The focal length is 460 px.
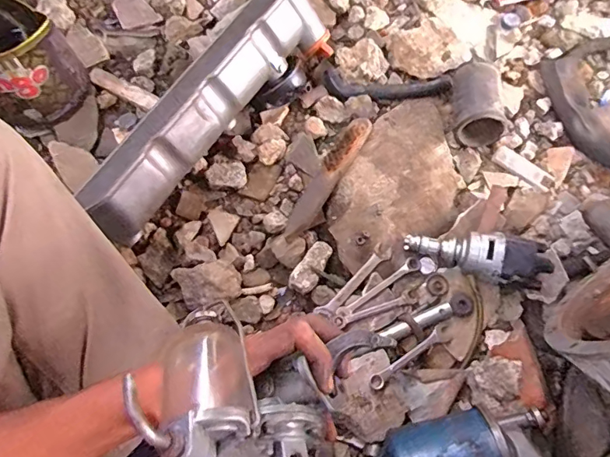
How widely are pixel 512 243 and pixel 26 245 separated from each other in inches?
22.73

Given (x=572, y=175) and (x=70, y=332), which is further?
(x=572, y=175)

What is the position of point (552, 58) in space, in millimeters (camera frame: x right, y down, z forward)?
(437, -299, 811)

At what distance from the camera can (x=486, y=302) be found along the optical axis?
0.680 metres

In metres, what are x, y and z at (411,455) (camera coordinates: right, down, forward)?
(0.122, 0.259, 0.527)

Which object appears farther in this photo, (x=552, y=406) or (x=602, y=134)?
(x=602, y=134)

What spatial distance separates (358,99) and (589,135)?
37.5cm

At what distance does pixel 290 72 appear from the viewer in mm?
698

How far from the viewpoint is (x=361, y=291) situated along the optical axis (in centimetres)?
66.9

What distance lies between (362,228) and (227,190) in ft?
0.724

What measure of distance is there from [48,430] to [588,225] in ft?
2.483

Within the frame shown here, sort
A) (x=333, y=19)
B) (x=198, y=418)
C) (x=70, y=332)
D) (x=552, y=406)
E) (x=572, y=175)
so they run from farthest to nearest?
(x=333, y=19) → (x=572, y=175) → (x=552, y=406) → (x=70, y=332) → (x=198, y=418)

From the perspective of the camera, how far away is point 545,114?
0.782m

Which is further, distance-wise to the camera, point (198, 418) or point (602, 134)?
point (602, 134)

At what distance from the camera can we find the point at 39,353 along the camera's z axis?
392mm

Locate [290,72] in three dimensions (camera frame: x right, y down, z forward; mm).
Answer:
(-22, -236, 698)

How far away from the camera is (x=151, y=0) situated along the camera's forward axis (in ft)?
2.700

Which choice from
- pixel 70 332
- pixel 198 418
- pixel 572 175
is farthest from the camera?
pixel 572 175

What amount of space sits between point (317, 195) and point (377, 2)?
0.421m

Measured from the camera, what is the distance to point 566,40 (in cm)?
82.4

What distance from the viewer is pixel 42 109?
0.699 metres

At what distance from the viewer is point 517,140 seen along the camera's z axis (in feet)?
2.512

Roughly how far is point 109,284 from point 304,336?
0.763ft
